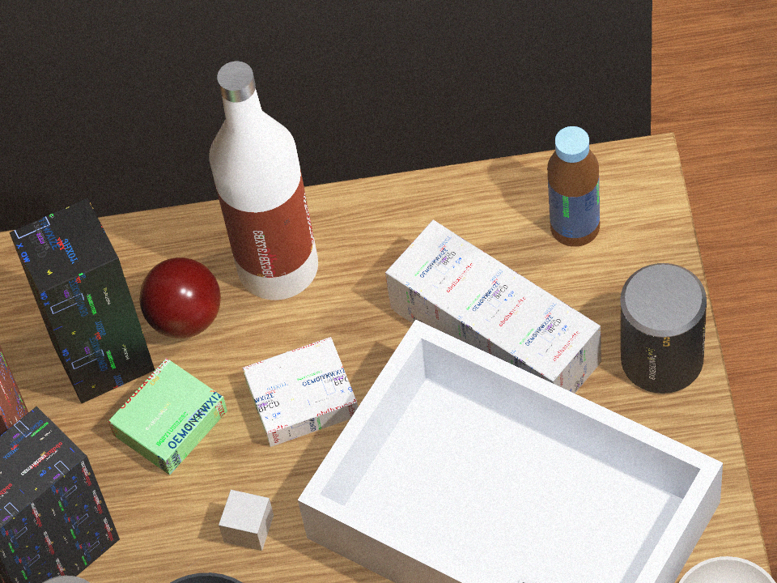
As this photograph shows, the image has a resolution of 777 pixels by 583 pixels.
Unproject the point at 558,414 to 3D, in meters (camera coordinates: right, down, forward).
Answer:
(0.147, 0.107, 2.242)

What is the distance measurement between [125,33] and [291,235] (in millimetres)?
322

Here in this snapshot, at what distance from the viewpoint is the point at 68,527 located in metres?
2.188

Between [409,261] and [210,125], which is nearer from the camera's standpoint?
[409,261]

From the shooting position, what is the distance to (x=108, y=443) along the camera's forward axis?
2322 mm

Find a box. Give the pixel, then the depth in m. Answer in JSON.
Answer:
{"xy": [492, 308], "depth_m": 2.284}

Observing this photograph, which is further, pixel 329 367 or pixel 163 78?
pixel 163 78

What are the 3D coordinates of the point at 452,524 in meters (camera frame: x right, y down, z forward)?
(0.056, 0.202, 2.250)

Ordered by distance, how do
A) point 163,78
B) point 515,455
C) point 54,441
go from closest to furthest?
point 54,441
point 515,455
point 163,78

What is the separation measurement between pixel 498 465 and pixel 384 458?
0.332ft

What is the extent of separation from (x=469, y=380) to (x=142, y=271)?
341mm

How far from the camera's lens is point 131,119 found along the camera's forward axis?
261.6 cm

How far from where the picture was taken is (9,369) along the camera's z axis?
2.247 m

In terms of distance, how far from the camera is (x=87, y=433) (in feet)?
7.639

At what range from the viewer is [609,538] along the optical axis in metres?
2.230

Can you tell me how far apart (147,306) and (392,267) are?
0.223 metres

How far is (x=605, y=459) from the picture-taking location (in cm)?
226.4

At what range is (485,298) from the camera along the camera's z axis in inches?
90.15
